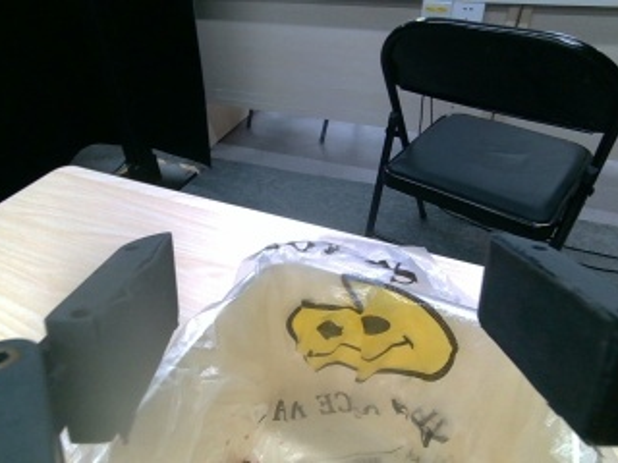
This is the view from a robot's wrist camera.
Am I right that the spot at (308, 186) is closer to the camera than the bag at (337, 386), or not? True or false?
false
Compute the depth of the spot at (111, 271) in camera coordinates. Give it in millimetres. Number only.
77
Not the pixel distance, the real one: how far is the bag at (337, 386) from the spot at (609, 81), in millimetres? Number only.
718
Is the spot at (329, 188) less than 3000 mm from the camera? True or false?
true
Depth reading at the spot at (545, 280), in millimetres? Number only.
80
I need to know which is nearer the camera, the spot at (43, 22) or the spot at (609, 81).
spot at (609, 81)
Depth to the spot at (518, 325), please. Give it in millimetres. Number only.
88
